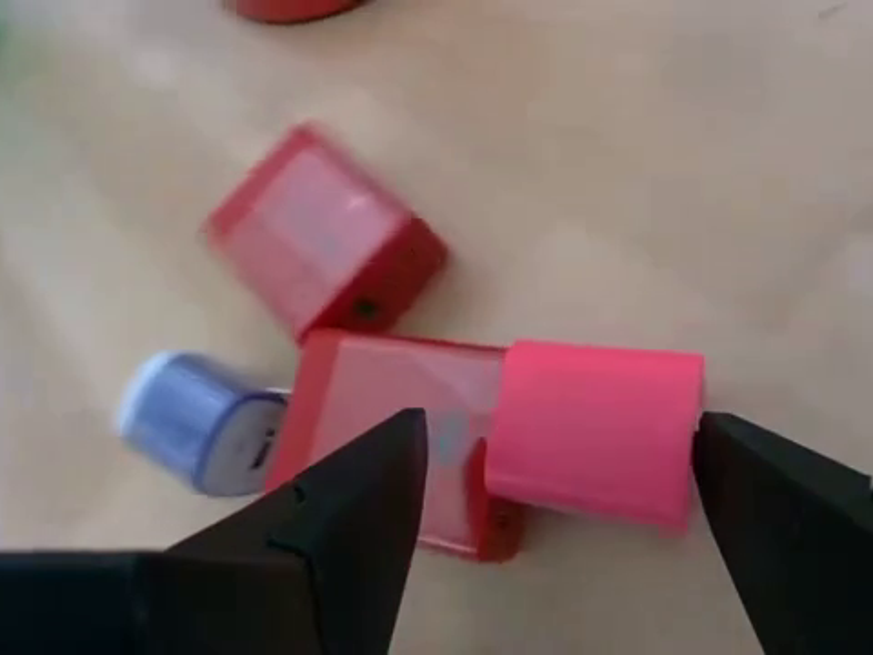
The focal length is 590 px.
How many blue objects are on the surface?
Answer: There is one blue object.
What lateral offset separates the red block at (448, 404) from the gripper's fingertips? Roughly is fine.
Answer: 2cm left
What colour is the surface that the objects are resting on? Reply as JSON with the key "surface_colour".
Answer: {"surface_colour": "beige"}
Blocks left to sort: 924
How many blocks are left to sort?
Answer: There are 924 blocks left to sort.
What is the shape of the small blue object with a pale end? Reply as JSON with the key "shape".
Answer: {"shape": "cylinder"}
